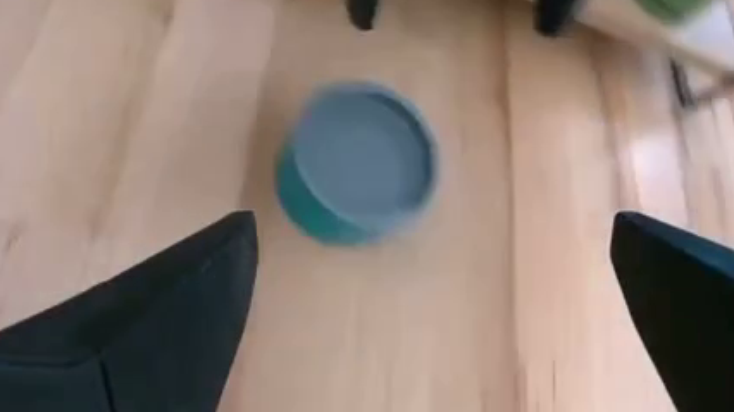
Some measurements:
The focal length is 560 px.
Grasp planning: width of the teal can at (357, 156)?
6.2 centimeters
